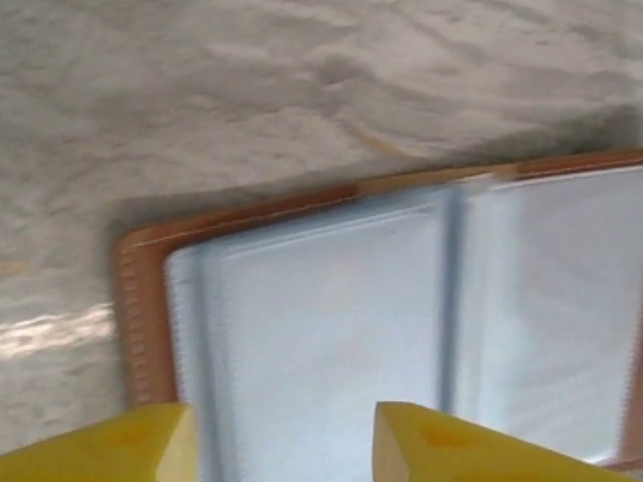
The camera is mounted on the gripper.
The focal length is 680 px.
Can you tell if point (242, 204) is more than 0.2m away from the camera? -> No
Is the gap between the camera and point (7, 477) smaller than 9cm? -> Yes
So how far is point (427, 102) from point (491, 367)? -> I get 7.2cm.
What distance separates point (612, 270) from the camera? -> Close to 18.7cm.
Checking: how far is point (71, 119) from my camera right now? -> 12.5cm or so.
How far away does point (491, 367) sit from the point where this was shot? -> Roughly 18.2cm from the viewpoint.
